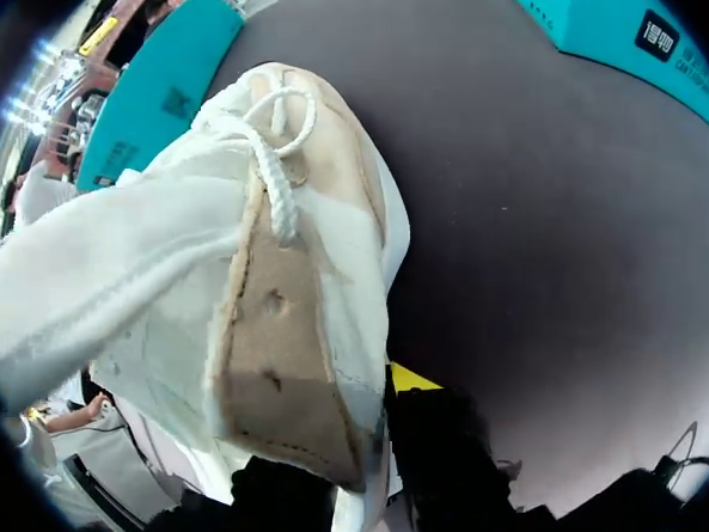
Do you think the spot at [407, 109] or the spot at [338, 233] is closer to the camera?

Closer: the spot at [338, 233]

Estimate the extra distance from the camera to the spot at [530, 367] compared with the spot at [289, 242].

Roughly 3.1 centimetres.

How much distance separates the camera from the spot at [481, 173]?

I'd say 12.1 centimetres.

